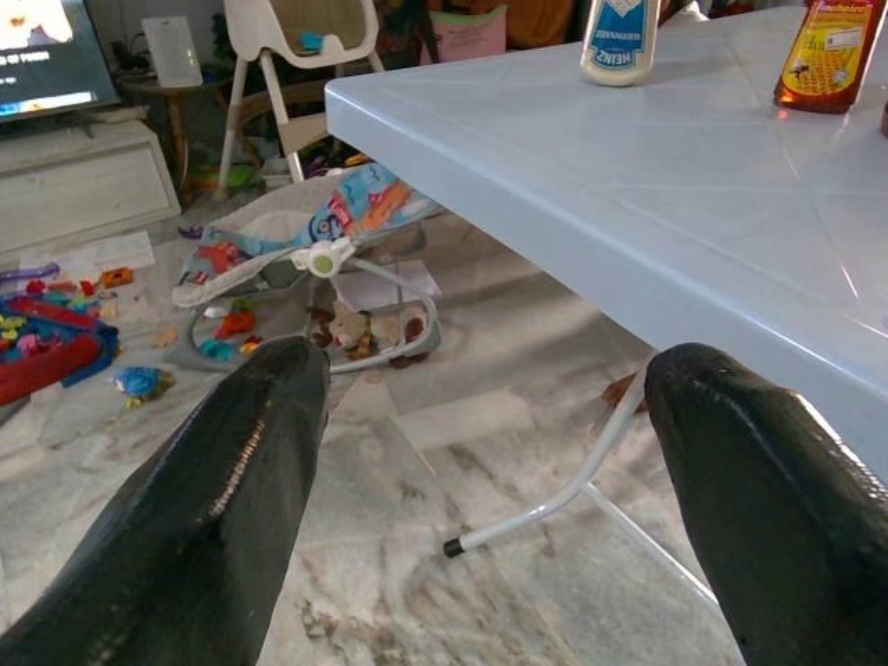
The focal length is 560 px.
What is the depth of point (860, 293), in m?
0.234
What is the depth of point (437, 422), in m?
1.158
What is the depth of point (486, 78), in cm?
52.8
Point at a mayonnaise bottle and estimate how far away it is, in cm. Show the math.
Pixel: (620, 39)
Opposite edges: (584, 37), (655, 46)
Span in pixels = sqrt((655 - 584)^2 + (46 - 37)^2) = 72 px
Actual span ≈ 5.9 cm
Depth = focal length * actual span / span in pixels = 560 * 5.9 / 72 = 45.9 cm
